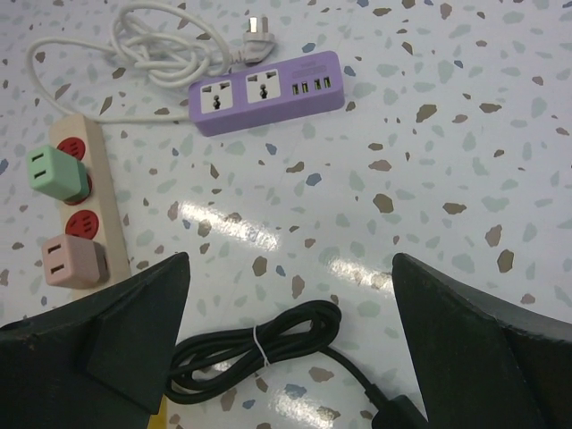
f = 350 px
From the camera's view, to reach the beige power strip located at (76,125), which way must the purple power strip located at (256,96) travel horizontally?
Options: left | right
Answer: left
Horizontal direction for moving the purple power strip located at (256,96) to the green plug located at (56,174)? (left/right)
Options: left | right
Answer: left
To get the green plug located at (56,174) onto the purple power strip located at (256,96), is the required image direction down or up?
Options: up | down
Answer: up
